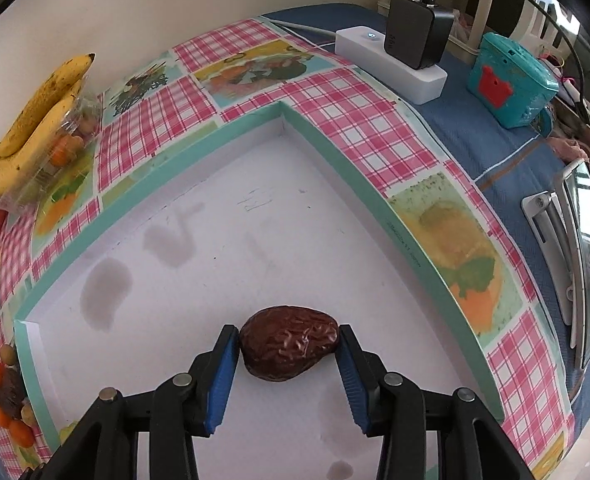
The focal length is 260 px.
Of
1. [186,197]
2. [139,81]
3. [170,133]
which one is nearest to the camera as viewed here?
[186,197]

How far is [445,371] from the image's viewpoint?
0.367 feet

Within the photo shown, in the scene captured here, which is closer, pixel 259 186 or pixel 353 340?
pixel 353 340

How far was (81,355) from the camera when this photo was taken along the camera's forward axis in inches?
4.98

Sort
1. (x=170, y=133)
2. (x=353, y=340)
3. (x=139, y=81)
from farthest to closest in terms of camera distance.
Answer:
1. (x=139, y=81)
2. (x=170, y=133)
3. (x=353, y=340)

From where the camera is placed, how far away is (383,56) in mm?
178

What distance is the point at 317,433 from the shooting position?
0.348ft

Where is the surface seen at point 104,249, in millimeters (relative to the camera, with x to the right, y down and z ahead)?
(-140, 3, 150)

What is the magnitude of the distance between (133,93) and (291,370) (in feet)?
1.146

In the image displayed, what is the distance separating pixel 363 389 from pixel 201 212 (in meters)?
0.136

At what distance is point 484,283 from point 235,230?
161 mm

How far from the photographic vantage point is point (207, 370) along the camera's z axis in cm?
7.6

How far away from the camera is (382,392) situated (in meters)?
0.068

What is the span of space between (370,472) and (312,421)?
5.2 centimetres

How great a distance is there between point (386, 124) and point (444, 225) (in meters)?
0.086

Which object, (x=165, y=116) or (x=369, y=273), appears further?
(x=165, y=116)

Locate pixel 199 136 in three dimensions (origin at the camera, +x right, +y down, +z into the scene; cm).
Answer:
(-7.2, -8.1, 17.6)

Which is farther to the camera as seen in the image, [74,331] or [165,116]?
[165,116]

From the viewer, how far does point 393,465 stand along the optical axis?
0.038 m

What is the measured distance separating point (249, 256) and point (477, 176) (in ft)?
0.579

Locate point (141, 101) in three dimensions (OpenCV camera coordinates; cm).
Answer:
(-17.4, -16.7, 22.6)

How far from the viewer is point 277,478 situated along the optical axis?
0.096m

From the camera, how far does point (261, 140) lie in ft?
0.542
